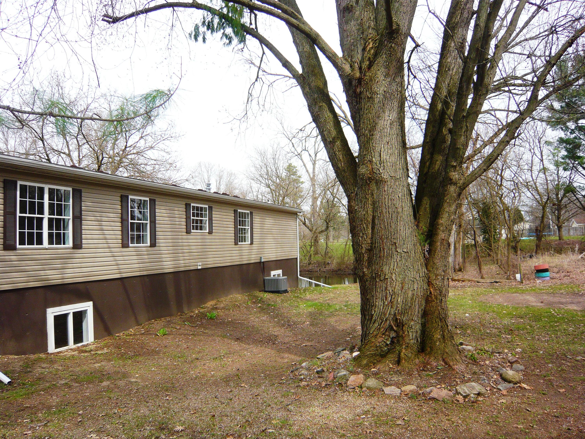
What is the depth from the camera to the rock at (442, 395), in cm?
499.3
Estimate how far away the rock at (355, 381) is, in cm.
545.2
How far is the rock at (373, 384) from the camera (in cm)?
538.5
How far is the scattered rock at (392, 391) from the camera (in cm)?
518.5
